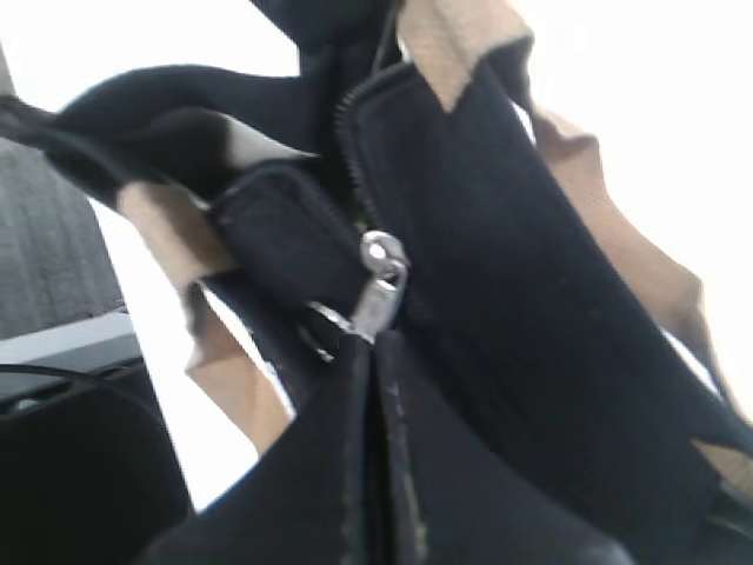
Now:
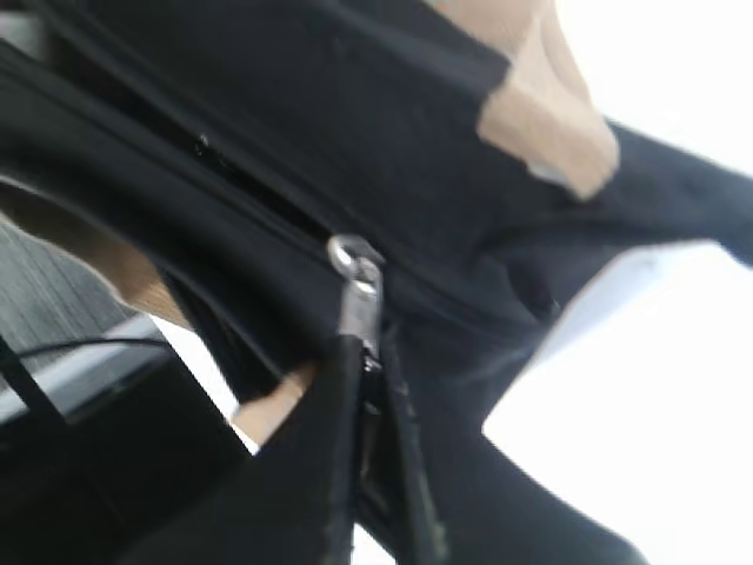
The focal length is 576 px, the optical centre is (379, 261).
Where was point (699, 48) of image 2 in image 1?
out of view
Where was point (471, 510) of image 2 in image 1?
on the gripper
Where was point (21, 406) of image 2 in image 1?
out of view
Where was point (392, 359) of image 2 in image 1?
on the gripper
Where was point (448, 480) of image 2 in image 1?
on the gripper
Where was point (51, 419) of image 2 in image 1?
out of view
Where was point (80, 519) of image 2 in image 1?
out of view
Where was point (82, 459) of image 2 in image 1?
out of view
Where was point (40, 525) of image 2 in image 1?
out of view
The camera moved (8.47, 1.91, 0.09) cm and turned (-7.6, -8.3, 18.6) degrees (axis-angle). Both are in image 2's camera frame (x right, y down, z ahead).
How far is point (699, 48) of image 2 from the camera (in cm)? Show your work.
Same point in image 1: out of view, so can't triangulate
Depth ≈ 26.2 cm
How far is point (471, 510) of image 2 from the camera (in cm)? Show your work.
Same point in image 1: it moves with the camera, so can't triangulate
Depth ≈ 6.3 cm
